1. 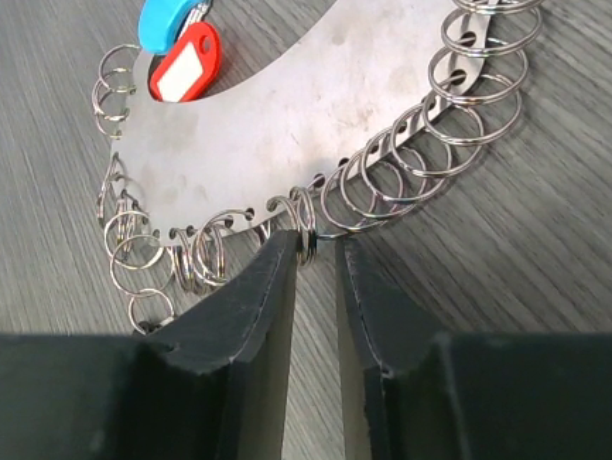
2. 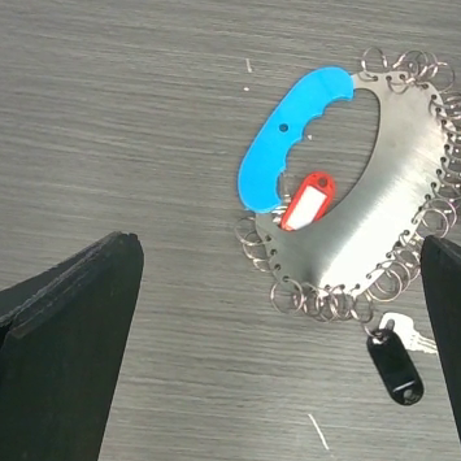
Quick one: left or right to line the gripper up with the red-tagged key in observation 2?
right
